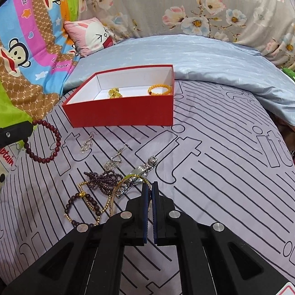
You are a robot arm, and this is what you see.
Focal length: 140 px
[INFO] range to point [147, 131]: 257 millimetres
[INFO] the blue quilt at pixel [206, 59] depth from viewpoint: 461 millimetres
[INFO] d(point [204, 161], the blue quilt at pixel [206, 59]): 491 millimetres
[INFO] d(the silver watch at pixel [144, 169], point [213, 72]): 369 millimetres
[INFO] the silver watch at pixel [144, 169] z distance from camera: 201 millimetres
[INFO] point [204, 161] vs point [141, 109] closest: point [204, 161]
[INFO] more distant: point [93, 181] or point [213, 72]: point [213, 72]
[INFO] camera-to-point [167, 256] distance: 126 millimetres
